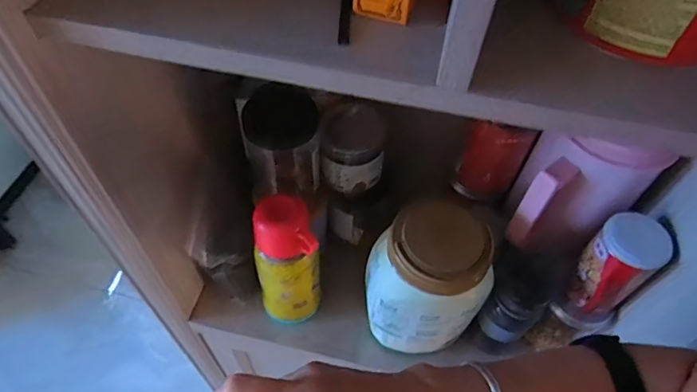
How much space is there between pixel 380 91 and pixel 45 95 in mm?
235

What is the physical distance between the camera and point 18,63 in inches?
11.89

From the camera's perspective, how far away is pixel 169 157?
50.2 cm

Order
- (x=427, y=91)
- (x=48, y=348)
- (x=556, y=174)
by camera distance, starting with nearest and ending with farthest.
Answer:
(x=427, y=91) < (x=556, y=174) < (x=48, y=348)

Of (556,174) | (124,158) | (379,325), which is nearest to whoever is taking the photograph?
(124,158)

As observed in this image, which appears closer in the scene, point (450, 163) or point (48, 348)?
point (450, 163)

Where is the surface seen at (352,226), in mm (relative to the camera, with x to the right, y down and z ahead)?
(6, 45, 678)

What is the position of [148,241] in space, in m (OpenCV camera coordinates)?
(-0.212, 0.048, 0.493)

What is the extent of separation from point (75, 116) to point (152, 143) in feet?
0.36

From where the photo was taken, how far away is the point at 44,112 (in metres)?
0.34

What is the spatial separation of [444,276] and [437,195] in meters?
0.19

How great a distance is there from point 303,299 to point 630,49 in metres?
0.46

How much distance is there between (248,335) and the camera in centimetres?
67.8

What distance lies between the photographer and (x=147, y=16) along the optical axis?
365 millimetres

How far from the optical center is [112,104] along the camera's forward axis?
1.289 ft

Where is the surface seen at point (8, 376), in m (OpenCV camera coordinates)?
(-1.063, 0.564, 1.451)

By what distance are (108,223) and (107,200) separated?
46 millimetres

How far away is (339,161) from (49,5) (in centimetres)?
32.5

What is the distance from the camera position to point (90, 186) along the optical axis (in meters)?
0.41

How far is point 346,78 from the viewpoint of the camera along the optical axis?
28.3 centimetres

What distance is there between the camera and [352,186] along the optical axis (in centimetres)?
59.1

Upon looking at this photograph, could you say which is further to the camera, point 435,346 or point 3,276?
point 3,276

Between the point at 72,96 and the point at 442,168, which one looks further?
the point at 442,168
